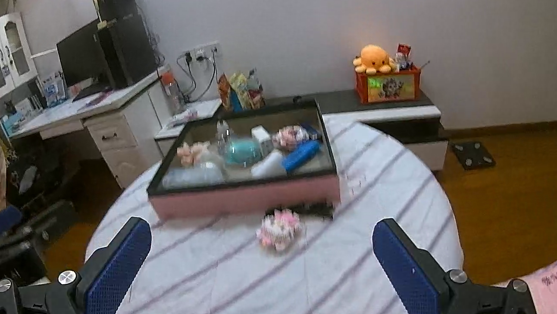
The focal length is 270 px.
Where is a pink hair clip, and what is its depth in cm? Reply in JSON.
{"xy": [280, 228], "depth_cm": 30.7}
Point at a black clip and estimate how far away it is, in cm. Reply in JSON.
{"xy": [315, 210], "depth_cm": 33.8}
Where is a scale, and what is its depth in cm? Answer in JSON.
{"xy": [472, 155], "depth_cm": 125.7}
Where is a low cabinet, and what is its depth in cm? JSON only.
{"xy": [395, 109], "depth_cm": 115.0}
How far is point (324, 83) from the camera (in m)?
1.454
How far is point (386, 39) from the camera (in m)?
1.251
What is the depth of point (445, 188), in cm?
113.7
